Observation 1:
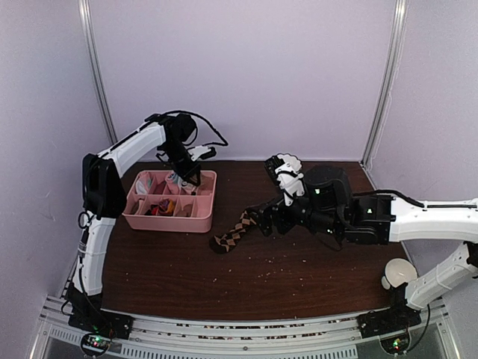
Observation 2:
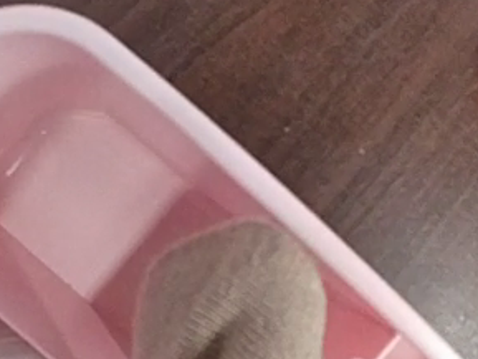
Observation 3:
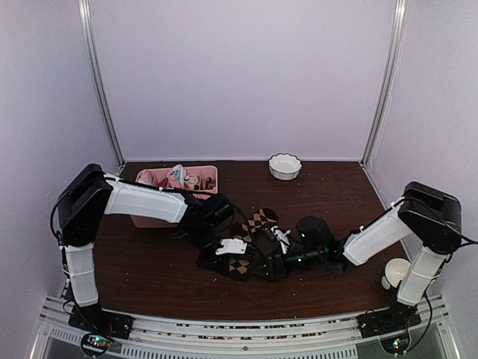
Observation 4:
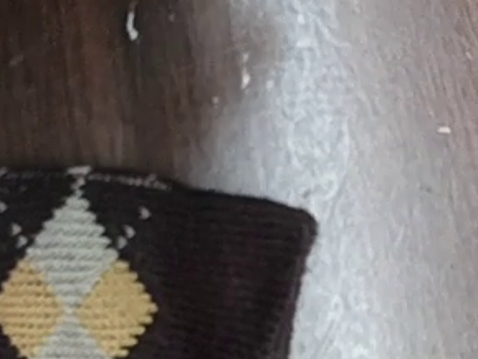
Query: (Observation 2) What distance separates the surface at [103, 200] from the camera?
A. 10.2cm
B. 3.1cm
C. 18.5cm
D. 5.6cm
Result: C. 18.5cm
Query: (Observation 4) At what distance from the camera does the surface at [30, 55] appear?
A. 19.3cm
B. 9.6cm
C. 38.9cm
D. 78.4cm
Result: B. 9.6cm
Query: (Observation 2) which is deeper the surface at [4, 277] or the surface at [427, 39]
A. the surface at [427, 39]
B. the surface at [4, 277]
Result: A. the surface at [427, 39]
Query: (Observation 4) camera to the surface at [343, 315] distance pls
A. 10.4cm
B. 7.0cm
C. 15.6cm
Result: A. 10.4cm
